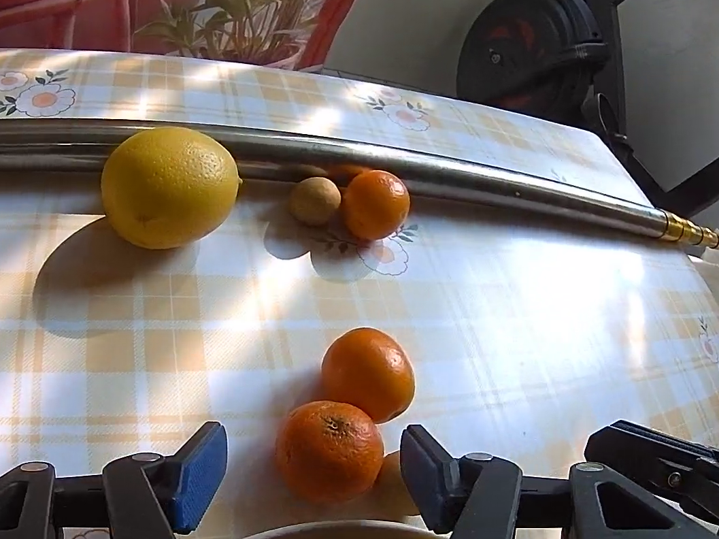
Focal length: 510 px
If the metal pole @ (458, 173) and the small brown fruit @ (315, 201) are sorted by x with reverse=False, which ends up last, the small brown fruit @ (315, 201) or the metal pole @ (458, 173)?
The metal pole.

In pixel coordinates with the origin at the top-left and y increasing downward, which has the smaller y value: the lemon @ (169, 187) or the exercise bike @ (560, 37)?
The exercise bike.

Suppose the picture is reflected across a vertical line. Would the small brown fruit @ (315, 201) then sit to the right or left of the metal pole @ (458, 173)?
Right.

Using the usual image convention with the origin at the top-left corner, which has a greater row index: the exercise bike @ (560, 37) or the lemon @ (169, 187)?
The lemon.

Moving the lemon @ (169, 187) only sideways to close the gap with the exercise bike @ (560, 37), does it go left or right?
Right.

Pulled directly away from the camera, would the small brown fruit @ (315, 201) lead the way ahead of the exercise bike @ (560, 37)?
No.

